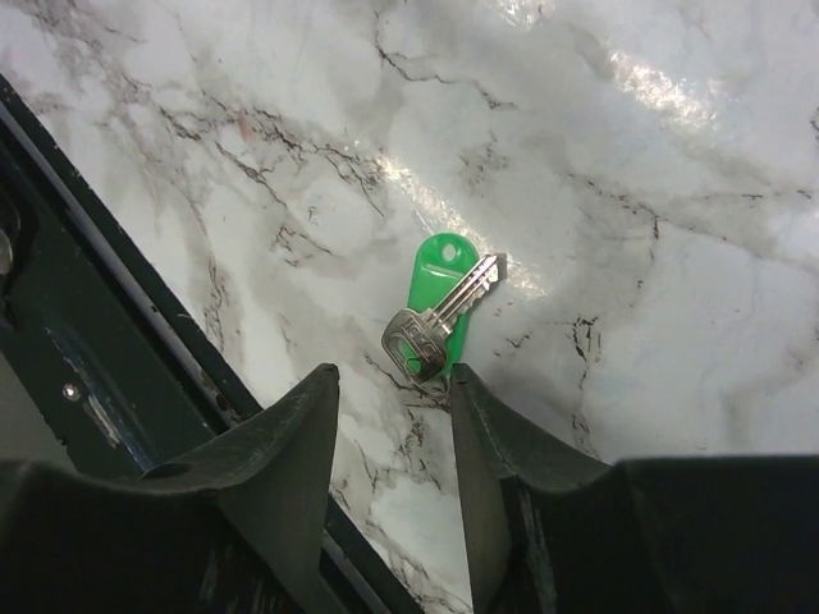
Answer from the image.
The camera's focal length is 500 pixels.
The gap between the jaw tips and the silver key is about 2.8 cm.
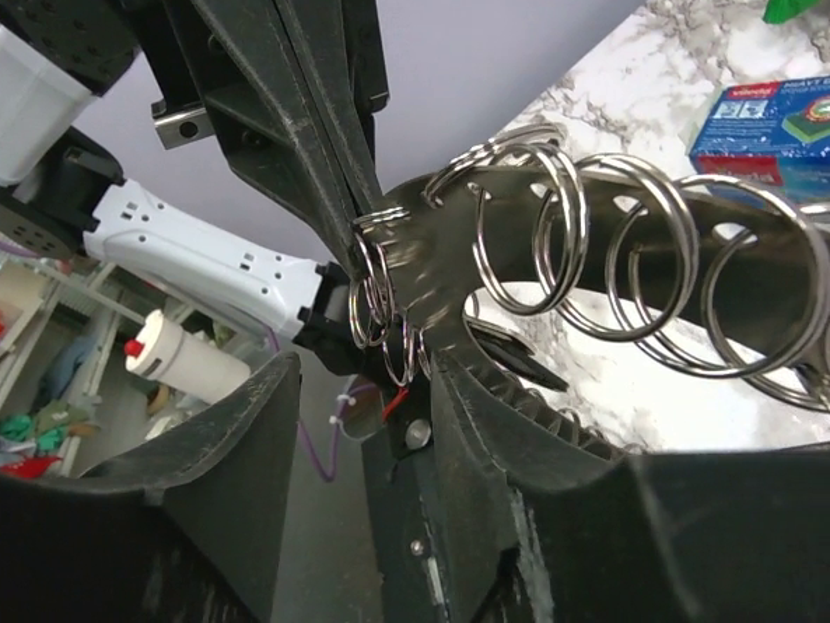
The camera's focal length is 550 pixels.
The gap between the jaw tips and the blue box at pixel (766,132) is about 33.8 cm.
